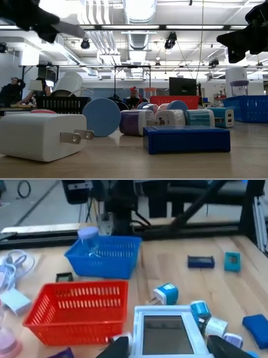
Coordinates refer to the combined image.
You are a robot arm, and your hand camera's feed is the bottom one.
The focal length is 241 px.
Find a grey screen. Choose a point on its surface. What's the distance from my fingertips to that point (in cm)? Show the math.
Where the fingertips would meet: pixel (170, 345), depth ~ 11.0 cm
Grey screen: pixel (166, 351), depth ~ 9.8 cm
Ahead = object depth - fingertip depth = 9.8 - 11.0 = -1.2 cm
Right of the fingertips ~ -0.2 cm
Down from the fingertips ~ 0.0 cm
Total distance = sqrt(ahead**2 + right**2 + down**2) = sqrt((-1.2)**2 + (-0.2)**2 + 0.0**2) = 1.2 cm
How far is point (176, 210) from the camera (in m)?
0.98
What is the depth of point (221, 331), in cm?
36.9
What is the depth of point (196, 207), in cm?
65.6
